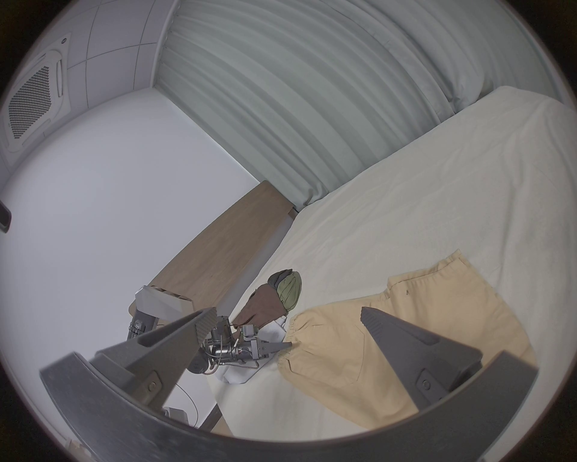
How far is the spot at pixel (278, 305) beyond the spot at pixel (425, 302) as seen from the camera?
331 millimetres
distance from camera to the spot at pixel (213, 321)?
86 millimetres
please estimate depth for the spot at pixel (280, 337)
420 millimetres
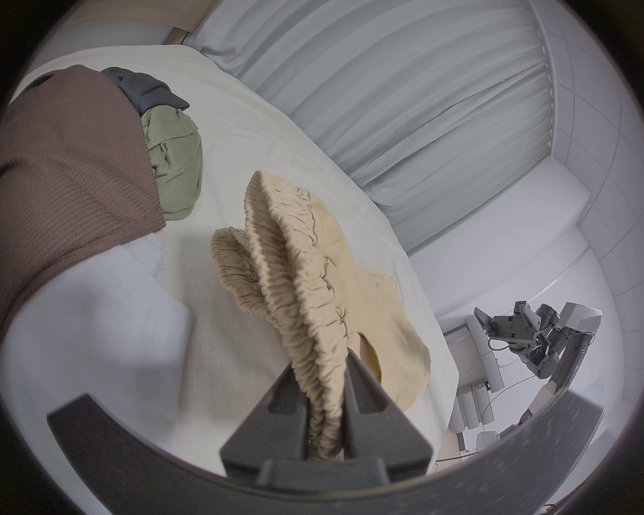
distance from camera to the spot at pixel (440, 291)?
1801 millimetres
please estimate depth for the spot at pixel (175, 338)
81 millimetres
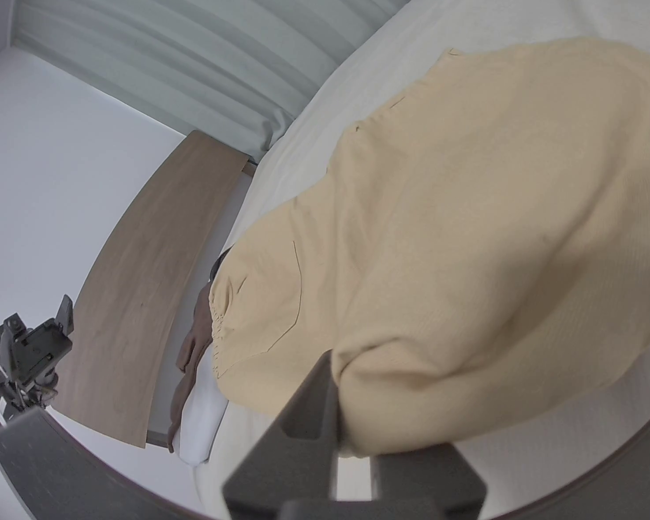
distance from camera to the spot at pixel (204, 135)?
1169 millimetres
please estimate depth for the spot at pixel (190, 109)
1012 millimetres
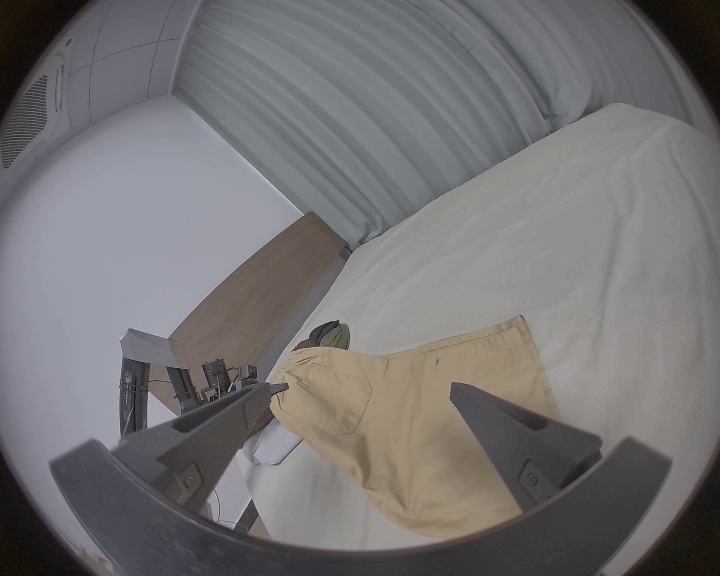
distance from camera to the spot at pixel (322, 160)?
1127 millimetres
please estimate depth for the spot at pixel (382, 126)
867 millimetres
